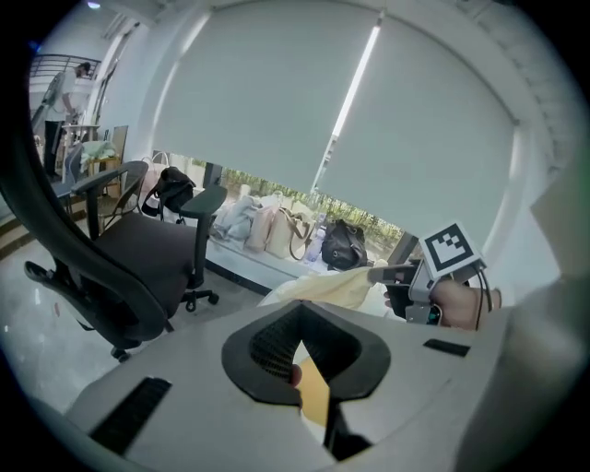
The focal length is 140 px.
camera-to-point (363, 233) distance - 101 cm
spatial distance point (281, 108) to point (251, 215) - 69 cm
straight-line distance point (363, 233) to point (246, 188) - 122 cm
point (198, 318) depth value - 63 cm
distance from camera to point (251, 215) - 73 cm
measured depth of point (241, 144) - 79 cm
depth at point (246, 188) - 140 cm
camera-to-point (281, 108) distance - 68 cm
